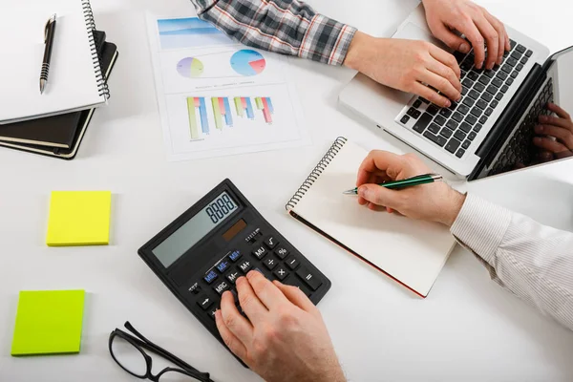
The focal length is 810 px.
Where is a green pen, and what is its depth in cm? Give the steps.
Location: (404, 182)
Opposite edges: (343, 193), (442, 177)
Span in pixels = √((442 − 343)² + (193 − 177)²) = 100 px
Physical span ≈ 11.7 cm
Depth = focal length × physical span ÷ span in pixels = 810 × 11.7 ÷ 100 = 94.8 cm
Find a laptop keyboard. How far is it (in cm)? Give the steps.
Location: (471, 102)
Opposite edges: (426, 137), (527, 49)
Span in pixels = √((527 − 426)² + (137 − 49)²) = 134 px
Physical span ≈ 17.3 cm
Depth = focal length × physical span ÷ span in pixels = 810 × 17.3 ÷ 134 = 104.6 cm
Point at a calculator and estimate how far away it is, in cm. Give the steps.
Location: (225, 253)
Opposite edges: (141, 247), (328, 280)
Span in pixels = √((328 − 141)² + (280 − 247)²) = 190 px
Physical span ≈ 21.6 cm
Depth = focal length × physical span ÷ span in pixels = 810 × 21.6 ÷ 190 = 92.1 cm
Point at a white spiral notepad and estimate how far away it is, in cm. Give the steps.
Location: (367, 225)
Opposite edges: (309, 176), (435, 275)
Span in pixels = √((435 − 309)² + (275 − 176)²) = 160 px
Physical span ≈ 19.1 cm
Depth = focal length × physical span ÷ span in pixels = 810 × 19.1 ÷ 160 = 96.7 cm
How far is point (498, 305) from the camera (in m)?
0.945
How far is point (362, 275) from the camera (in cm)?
94.5
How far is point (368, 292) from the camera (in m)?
0.936
